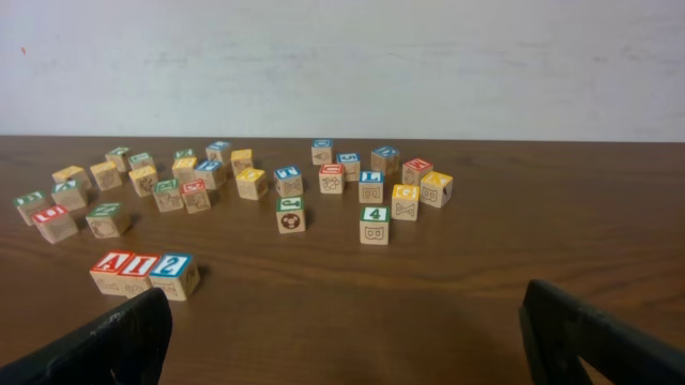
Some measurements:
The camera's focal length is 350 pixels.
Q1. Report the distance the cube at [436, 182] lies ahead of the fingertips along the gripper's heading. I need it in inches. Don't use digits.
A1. Twelve inches

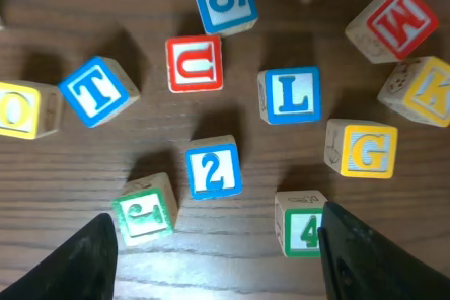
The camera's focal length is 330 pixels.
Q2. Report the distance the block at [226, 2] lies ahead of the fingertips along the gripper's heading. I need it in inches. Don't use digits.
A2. Five inches

